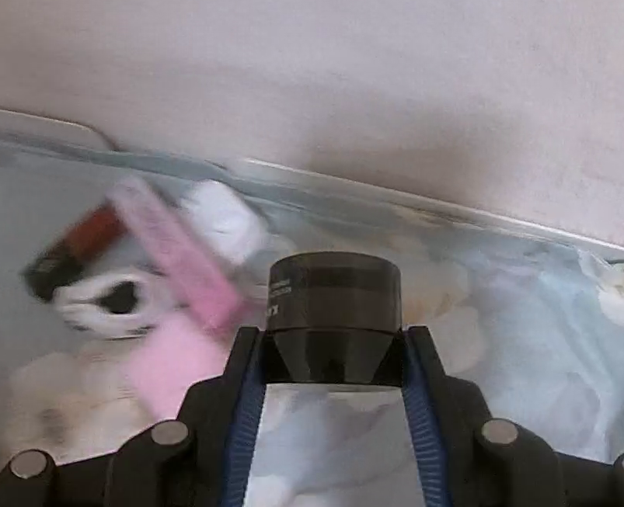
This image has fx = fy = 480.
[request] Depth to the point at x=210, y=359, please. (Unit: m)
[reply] Somewhere near 0.242 meters.
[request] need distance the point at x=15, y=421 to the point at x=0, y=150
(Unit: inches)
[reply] It comes to 9.3 inches.
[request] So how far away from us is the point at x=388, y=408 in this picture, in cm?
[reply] It's about 23.7 centimeters away.
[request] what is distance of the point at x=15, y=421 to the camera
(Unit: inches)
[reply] Its depth is about 9.9 inches.
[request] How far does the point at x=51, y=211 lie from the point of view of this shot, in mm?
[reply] It's about 317 millimeters away.
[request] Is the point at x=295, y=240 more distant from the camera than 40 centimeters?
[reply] nope
